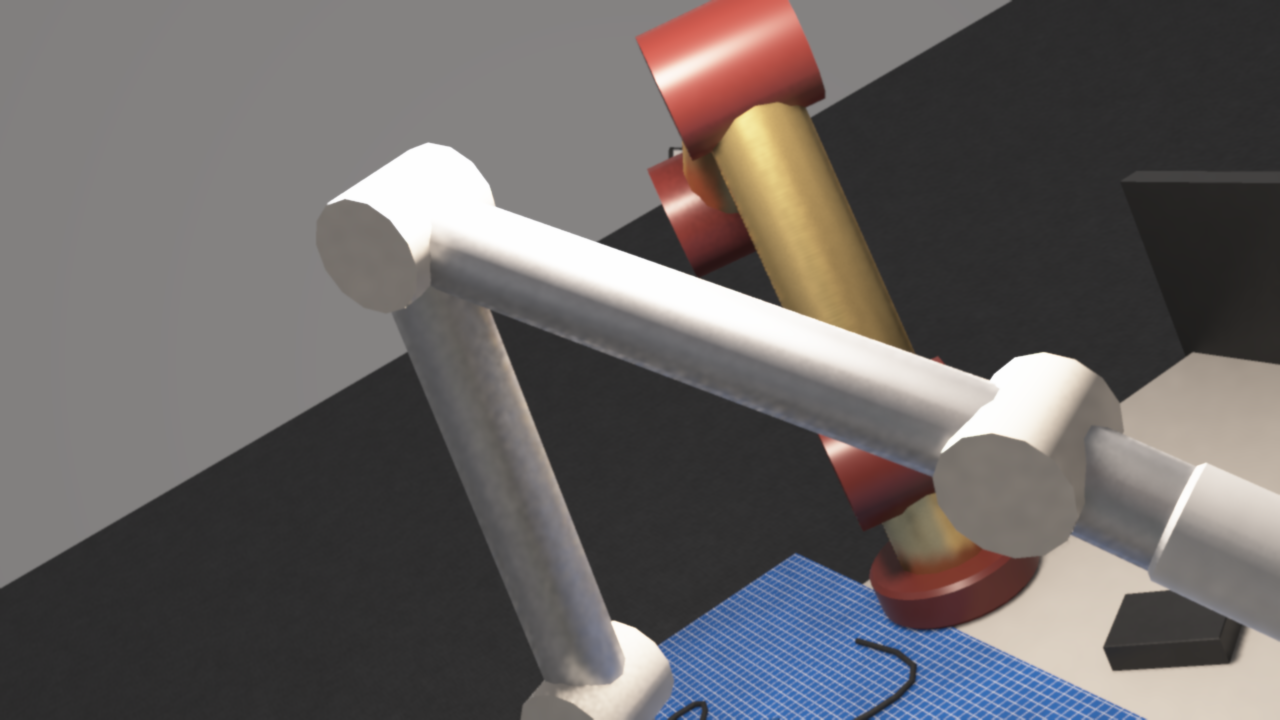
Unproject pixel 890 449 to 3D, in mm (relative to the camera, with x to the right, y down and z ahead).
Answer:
(119, 43, 762)

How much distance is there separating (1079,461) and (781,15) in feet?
1.691

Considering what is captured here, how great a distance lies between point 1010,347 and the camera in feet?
10.685

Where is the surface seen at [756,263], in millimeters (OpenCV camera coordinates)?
(335, -278, 4614)

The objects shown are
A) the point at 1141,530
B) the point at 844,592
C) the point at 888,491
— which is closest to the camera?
the point at 1141,530

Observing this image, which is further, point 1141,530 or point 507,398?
point 507,398

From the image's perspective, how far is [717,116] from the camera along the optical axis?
1149 millimetres

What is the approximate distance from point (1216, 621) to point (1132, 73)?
390.4cm

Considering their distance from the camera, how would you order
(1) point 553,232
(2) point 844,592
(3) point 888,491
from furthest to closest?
(2) point 844,592 > (3) point 888,491 > (1) point 553,232

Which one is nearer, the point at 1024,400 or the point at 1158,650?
the point at 1024,400

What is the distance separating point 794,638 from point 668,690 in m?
0.326

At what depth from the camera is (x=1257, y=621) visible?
2.291ft

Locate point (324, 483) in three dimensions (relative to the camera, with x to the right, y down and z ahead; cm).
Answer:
(-89.2, 34.9, 453.5)

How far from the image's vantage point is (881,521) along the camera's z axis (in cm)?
122.3

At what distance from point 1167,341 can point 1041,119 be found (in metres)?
1.832

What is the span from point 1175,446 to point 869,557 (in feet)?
4.647

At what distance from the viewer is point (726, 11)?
3.763 ft

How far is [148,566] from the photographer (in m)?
4.563

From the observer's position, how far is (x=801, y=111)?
1.173 meters

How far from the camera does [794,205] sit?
1.167m

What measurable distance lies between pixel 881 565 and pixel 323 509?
3.217 m

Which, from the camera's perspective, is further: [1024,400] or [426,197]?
[426,197]

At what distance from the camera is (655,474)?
3.486 metres
